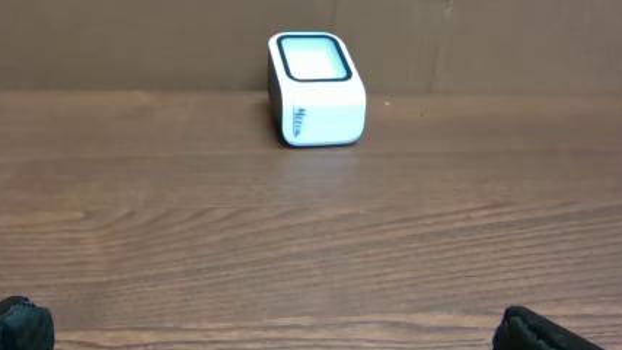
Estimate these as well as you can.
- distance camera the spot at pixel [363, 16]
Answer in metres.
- 0.604 metres.
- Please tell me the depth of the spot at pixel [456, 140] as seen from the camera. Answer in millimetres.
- 553 millimetres.
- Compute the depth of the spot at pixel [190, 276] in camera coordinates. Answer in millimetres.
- 332 millimetres.
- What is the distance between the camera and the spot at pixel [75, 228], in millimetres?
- 362 millimetres.
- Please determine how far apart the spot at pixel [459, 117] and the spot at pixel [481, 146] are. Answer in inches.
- 2.9 inches.
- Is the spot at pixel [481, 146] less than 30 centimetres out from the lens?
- Nope.
